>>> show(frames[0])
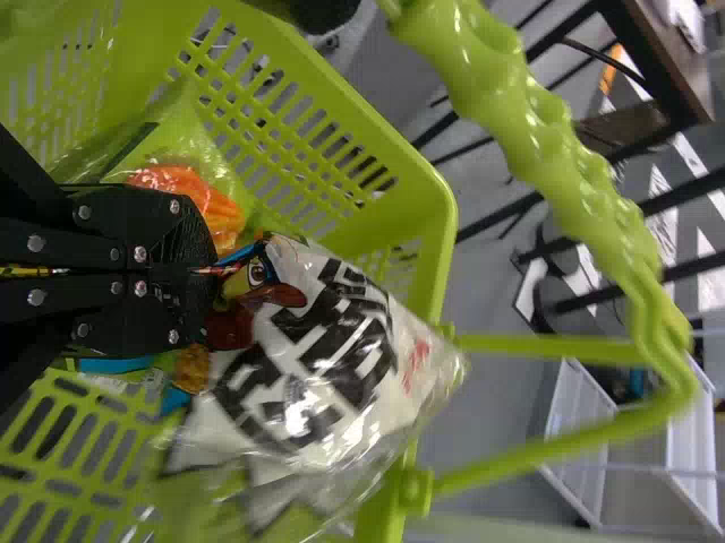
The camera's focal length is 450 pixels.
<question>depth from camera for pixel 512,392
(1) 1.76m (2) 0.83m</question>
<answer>1</answer>
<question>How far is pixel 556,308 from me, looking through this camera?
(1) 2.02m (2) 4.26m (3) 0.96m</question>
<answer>1</answer>
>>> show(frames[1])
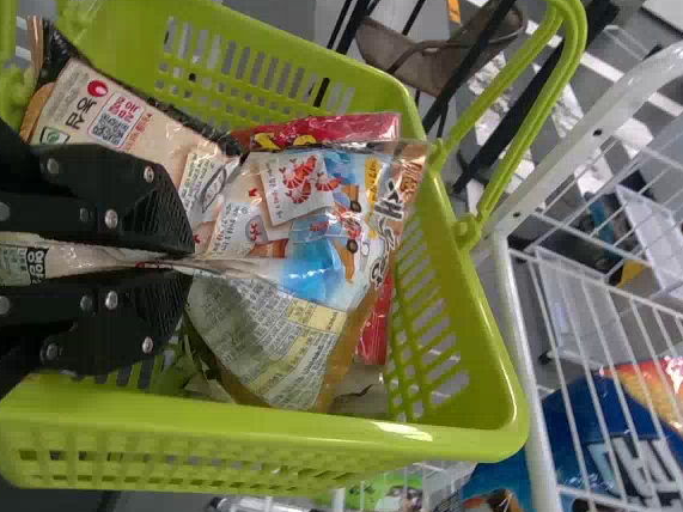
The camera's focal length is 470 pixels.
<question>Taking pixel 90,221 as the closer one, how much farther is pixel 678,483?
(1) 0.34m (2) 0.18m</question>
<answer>2</answer>
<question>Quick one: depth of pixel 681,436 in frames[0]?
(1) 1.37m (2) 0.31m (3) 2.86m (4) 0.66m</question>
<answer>1</answer>
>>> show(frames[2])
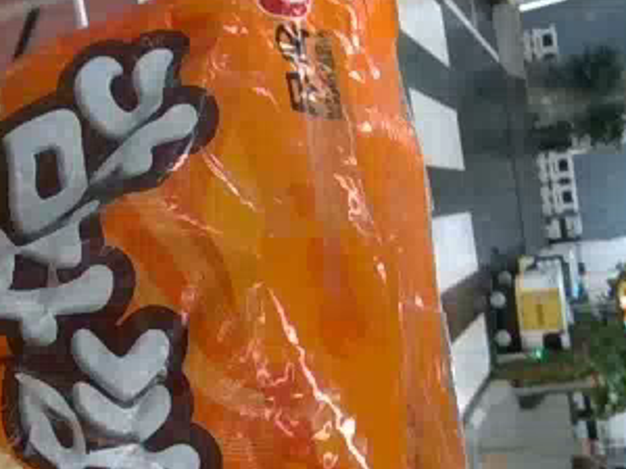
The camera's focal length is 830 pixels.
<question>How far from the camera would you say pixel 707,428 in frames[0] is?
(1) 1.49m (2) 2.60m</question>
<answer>1</answer>
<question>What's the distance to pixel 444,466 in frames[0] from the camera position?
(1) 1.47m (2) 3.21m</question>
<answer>1</answer>
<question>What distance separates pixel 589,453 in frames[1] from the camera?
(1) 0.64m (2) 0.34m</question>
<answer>2</answer>
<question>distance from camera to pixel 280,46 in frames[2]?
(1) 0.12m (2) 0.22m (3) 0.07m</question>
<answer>2</answer>
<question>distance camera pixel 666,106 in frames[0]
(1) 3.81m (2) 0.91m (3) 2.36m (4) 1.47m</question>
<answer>2</answer>
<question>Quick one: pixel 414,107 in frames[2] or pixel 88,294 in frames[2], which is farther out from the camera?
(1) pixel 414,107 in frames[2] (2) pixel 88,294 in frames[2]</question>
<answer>1</answer>
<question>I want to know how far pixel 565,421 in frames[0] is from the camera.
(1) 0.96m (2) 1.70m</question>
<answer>2</answer>
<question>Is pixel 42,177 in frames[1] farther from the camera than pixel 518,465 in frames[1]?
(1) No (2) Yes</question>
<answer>1</answer>
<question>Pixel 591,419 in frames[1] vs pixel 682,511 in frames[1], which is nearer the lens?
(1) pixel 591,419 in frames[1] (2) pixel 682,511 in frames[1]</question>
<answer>2</answer>
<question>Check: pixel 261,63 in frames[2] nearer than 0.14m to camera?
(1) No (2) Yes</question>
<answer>1</answer>
